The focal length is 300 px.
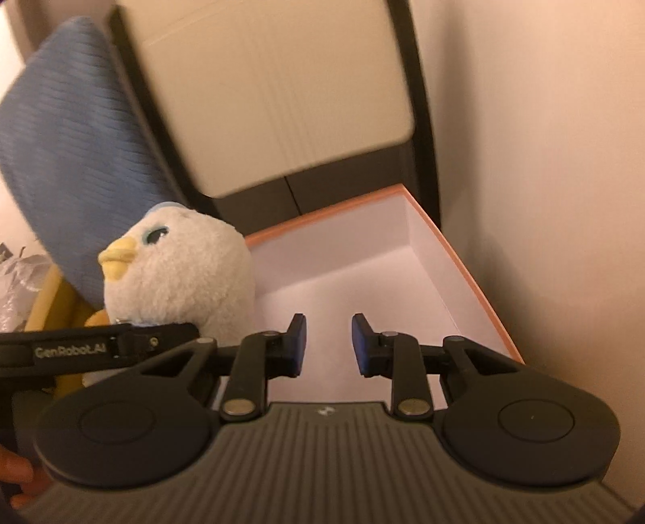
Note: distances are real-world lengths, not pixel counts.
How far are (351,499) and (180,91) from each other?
0.370m

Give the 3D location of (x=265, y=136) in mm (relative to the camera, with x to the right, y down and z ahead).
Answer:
(-74, -151, 326)

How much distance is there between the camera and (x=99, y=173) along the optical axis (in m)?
0.270

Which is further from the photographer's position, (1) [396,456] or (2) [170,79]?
(2) [170,79]

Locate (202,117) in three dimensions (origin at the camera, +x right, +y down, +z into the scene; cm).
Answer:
(-14.4, -17.0, 29.3)

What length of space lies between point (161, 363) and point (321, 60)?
33.9 centimetres

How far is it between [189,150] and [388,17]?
11.46 inches

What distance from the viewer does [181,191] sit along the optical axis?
344 millimetres

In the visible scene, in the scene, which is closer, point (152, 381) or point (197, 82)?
point (152, 381)

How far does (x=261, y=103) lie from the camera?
30.2 cm

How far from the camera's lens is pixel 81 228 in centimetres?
29.9

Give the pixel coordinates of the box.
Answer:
[443,275]

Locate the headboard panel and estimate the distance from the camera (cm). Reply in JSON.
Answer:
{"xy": [274, 93], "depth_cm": 29.8}

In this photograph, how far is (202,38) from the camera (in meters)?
0.238

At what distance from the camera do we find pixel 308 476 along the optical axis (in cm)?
4.1

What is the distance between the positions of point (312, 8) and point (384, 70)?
11.7 centimetres

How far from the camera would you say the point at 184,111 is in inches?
11.16

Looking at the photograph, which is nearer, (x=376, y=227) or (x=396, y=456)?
(x=396, y=456)

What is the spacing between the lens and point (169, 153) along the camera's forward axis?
12.34 inches
